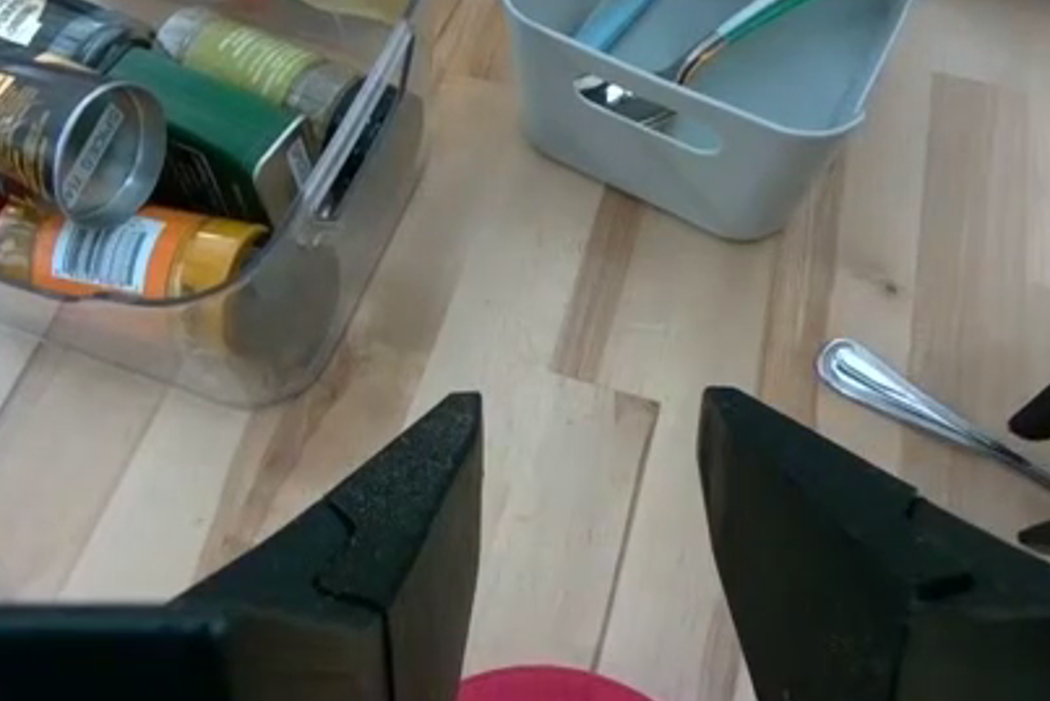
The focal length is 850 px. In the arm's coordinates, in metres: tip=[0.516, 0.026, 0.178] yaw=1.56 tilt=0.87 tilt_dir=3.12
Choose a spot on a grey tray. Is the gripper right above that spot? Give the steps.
Grey tray: at (803, 76)
Going straight down, the gripper lands at: (544, 628)
Offset right in the image ≈ 0.122 m
Offset up in the image ≈ 0.232 m
Image right, in the arm's axes = (cos(yaw), sin(yaw)) = (cos(1.56), sin(1.56)) = (0.011, 1.000)
Image up, in the arm's axes = (-sin(yaw), cos(yaw)) = (-1.000, 0.011)
Move = offset right · image right + offset up · image up = 0.122 · (0.011, 1.000) + 0.232 · (-1.000, 0.011) = (-0.231, 0.125) m
New position = tip + move = (0.516, 0.026) + (-0.231, 0.125) = (0.285, 0.151) m
Length of the move = √((-0.231)² + 0.125²) = 0.263 m
Lined up (within 0.02 m)? 0.263 ≥ 0.02, so no
